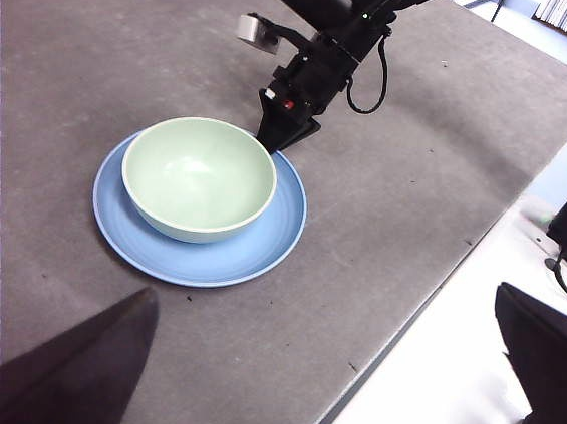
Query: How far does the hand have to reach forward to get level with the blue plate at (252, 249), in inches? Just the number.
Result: 12
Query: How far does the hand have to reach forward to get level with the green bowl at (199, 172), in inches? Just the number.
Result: 14
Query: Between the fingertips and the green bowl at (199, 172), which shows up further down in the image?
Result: the fingertips
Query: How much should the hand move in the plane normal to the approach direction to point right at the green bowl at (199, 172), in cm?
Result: 14 left / 9 down
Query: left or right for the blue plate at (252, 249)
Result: left
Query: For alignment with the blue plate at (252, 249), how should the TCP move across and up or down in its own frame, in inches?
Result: 3 left / 6 down
